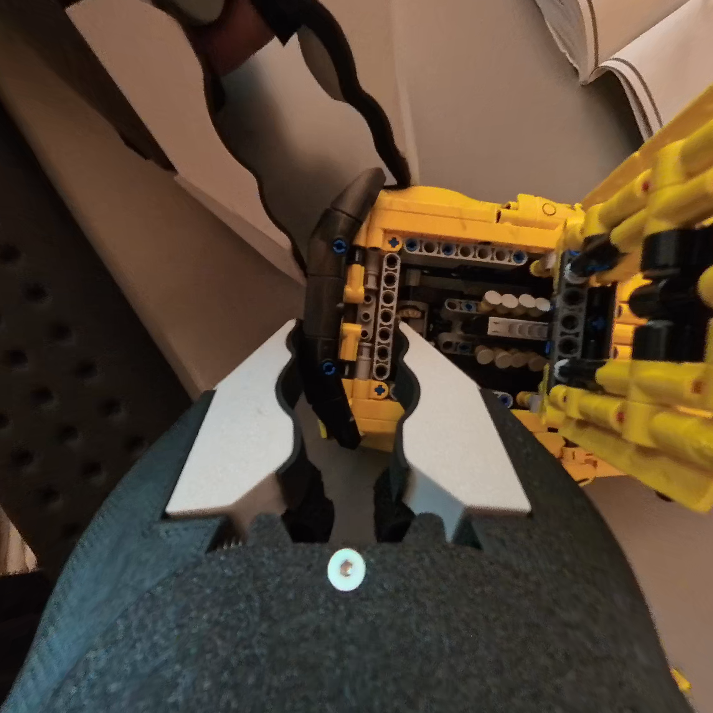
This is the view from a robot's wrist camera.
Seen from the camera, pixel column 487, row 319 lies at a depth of 0.134 meters.
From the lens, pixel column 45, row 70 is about 0.162 meters away.
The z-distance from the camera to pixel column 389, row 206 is 0.129 meters.
